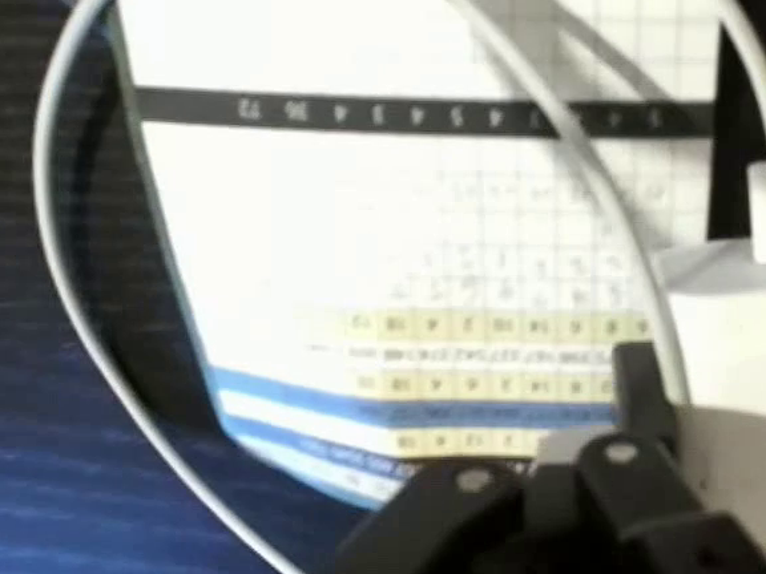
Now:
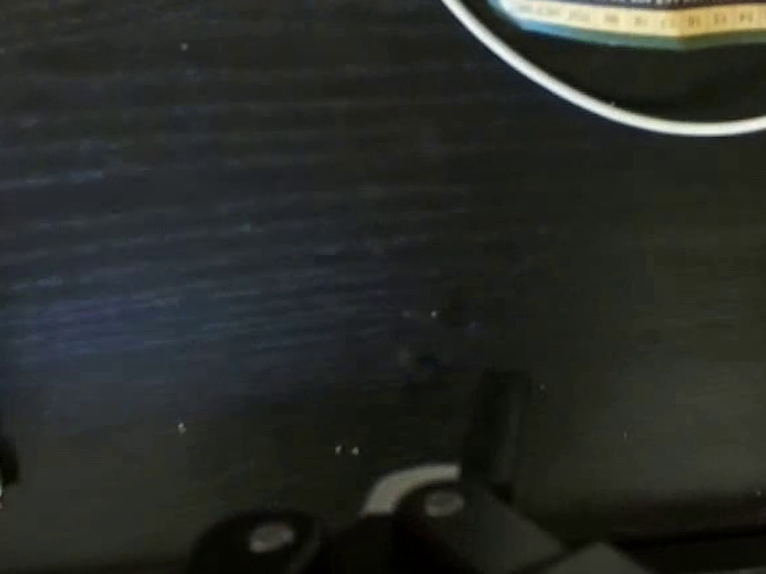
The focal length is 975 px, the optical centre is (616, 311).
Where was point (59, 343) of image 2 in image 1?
out of view
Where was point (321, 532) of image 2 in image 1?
on the gripper
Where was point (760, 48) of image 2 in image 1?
hidden
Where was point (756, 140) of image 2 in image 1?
out of view
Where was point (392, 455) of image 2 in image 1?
out of view
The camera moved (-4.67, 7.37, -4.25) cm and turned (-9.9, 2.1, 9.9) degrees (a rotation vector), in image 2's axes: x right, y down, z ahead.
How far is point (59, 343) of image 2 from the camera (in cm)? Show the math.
Match in image 1: out of view, so can't triangulate
Depth ≈ 31.1 cm
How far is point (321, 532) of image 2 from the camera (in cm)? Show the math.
Match in image 1: it moves with the camera, so can't triangulate
Depth ≈ 11.2 cm
